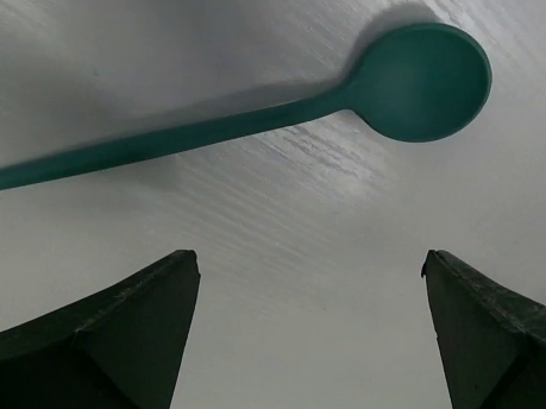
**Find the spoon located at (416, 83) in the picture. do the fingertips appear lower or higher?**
lower

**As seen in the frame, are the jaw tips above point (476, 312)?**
yes

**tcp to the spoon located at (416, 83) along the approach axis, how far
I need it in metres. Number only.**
0.049

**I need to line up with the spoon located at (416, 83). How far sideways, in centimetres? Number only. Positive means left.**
-3.5

